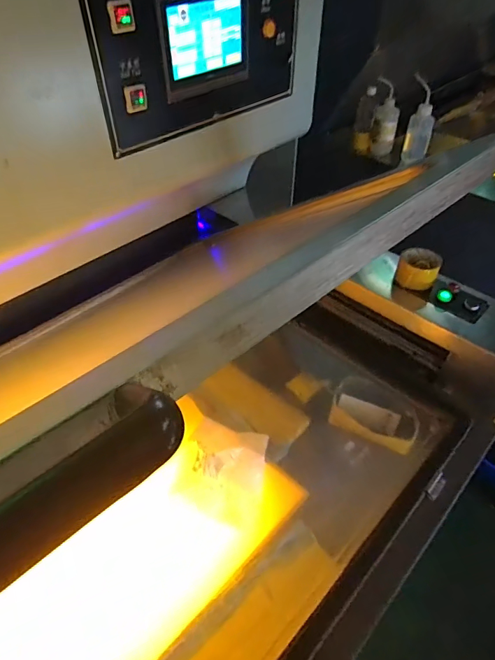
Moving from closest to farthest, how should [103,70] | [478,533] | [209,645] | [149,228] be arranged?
1. [103,70]
2. [209,645]
3. [149,228]
4. [478,533]

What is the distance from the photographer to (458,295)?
33.19 inches

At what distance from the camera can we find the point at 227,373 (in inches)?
39.40

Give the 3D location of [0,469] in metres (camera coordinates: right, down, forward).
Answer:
(-0.114, 0.064, 0.194)

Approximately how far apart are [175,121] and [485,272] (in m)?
1.061

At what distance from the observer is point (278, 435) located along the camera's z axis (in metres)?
0.963

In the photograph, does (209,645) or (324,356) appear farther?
(324,356)

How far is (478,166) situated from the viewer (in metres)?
0.423

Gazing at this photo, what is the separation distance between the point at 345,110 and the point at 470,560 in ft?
5.252

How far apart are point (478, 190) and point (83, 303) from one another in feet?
4.098

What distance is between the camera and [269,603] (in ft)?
2.275

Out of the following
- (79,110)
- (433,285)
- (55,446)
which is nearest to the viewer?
(55,446)

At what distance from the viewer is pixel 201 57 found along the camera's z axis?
660 millimetres

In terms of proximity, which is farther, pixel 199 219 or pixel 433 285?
pixel 199 219

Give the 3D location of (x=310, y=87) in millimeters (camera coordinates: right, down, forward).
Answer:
(130, -505, 878)

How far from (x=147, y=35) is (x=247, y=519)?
0.819 metres

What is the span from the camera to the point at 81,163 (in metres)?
0.779

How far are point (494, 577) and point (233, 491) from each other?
120.8 centimetres

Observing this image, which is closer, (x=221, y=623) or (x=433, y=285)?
(x=221, y=623)

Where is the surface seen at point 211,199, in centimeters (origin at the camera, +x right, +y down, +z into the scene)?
(-9.1, -33.1, 106.8)

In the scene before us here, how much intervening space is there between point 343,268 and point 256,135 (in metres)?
0.735

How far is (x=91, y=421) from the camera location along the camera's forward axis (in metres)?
0.217

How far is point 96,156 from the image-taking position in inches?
30.99
